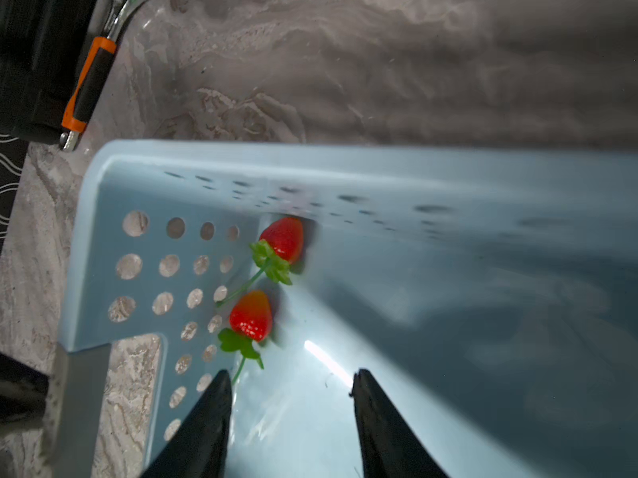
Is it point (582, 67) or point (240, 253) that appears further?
point (240, 253)

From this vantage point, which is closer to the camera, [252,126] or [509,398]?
[509,398]

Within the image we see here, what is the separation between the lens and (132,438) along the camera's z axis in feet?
0.61

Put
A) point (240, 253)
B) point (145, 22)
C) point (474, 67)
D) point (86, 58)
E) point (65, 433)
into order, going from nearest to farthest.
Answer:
point (65, 433), point (474, 67), point (240, 253), point (145, 22), point (86, 58)

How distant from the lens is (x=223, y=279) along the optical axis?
0.443ft

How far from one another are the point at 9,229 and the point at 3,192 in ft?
0.25

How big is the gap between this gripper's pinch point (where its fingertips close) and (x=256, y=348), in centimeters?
5.9

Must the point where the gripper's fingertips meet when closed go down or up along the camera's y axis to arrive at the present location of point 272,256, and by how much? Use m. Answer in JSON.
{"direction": "up", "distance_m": 0.042}

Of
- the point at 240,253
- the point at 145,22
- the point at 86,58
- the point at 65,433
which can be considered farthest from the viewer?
the point at 86,58

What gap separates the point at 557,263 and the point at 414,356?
0.189ft

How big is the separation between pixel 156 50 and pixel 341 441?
11.01 inches

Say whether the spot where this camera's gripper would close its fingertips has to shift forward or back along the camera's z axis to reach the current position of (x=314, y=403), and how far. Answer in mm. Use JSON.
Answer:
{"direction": "forward", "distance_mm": 36}

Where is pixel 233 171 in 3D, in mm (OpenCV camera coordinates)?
(-19, -14, 59)

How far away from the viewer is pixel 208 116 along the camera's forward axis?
17.3 centimetres

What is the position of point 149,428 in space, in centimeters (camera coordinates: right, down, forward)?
(-7.7, 8.0, 11.6)

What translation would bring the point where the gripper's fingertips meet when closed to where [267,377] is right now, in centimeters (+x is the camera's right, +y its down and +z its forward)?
(-2.1, 2.0, 4.8)

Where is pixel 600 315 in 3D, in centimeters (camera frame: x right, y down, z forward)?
(8.8, 2.2, 9.3)

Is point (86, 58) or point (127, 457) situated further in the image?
point (86, 58)

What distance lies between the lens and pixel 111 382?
0.665 ft

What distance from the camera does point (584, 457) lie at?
9.3 centimetres

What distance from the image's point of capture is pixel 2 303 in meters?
0.33

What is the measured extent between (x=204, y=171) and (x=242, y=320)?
8.6 centimetres

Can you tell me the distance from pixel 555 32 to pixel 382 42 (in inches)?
2.45

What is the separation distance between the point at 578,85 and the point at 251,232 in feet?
0.46

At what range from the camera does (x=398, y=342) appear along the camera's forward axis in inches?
4.62

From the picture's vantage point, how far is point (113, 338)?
93 millimetres

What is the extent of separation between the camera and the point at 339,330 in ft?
0.42
